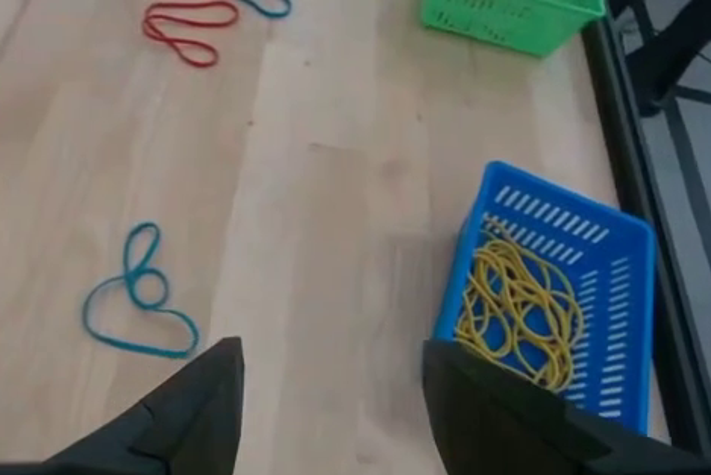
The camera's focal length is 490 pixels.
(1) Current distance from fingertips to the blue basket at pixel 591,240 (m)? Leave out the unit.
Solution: 0.294
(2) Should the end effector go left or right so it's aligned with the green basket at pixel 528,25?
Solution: right
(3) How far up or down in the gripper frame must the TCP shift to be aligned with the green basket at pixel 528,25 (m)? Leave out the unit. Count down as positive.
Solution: -0.110
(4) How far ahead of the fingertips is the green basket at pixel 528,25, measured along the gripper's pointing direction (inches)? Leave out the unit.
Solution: 14.8
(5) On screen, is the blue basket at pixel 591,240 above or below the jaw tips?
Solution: above
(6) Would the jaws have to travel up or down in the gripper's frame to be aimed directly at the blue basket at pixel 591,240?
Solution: down
